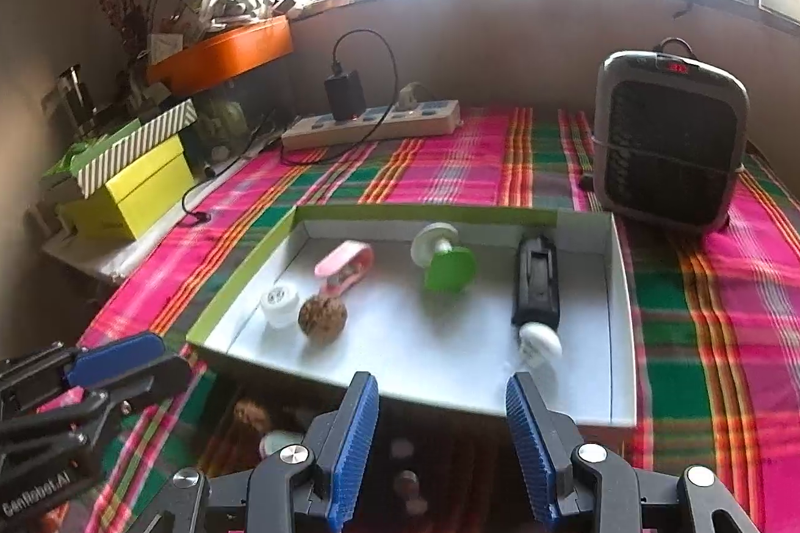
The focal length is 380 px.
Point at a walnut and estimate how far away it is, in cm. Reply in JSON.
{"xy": [320, 314], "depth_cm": 21.0}
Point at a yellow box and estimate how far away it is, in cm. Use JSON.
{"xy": [134, 199], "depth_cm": 38.1}
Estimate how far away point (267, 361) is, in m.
0.216
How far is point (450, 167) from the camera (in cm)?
37.2
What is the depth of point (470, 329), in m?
0.216
